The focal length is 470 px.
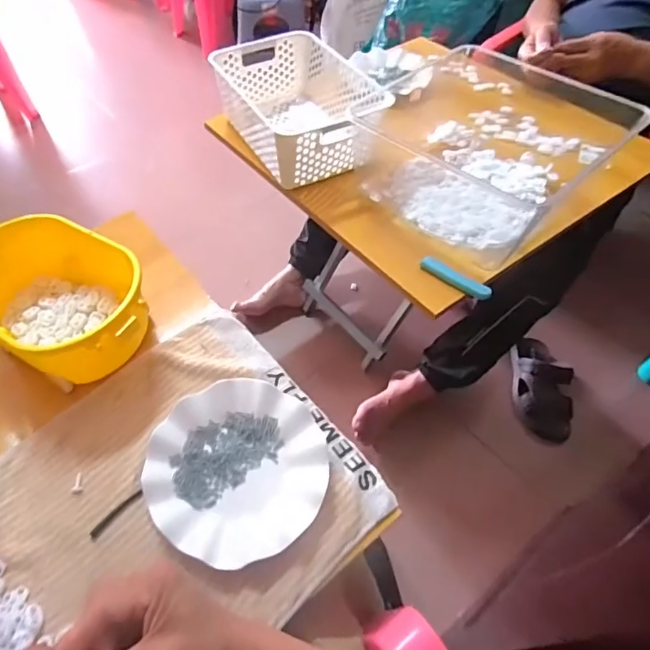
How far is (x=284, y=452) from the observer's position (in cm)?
49.9

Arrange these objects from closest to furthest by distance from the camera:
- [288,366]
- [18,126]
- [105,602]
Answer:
[105,602]
[288,366]
[18,126]

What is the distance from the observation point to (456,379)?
1.032 metres

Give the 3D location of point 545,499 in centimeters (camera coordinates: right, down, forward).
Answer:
(46.4, 37.4, 107.4)

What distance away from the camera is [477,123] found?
0.912 meters

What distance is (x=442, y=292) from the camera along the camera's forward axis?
2.199ft

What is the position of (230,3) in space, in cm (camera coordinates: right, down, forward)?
(-43.5, -144.1, 205.8)

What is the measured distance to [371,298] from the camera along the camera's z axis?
1.241m

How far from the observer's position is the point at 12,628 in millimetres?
372

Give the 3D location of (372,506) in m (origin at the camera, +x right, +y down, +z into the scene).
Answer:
(0.044, 0.179, 0.473)

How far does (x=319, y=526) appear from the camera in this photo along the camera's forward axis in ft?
1.512

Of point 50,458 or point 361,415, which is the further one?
point 361,415

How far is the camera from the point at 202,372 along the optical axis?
0.549m

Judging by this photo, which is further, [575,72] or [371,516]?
[575,72]

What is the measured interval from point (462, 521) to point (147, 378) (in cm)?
74.1

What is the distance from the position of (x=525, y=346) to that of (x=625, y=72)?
0.600 metres

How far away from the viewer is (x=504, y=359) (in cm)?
121.6

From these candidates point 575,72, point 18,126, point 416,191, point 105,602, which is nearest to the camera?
point 105,602

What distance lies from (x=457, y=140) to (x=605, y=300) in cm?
86.6

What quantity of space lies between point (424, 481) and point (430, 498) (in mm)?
33

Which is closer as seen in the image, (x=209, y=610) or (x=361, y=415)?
(x=209, y=610)

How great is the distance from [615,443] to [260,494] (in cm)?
114.1

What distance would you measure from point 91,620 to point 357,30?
1.929 m
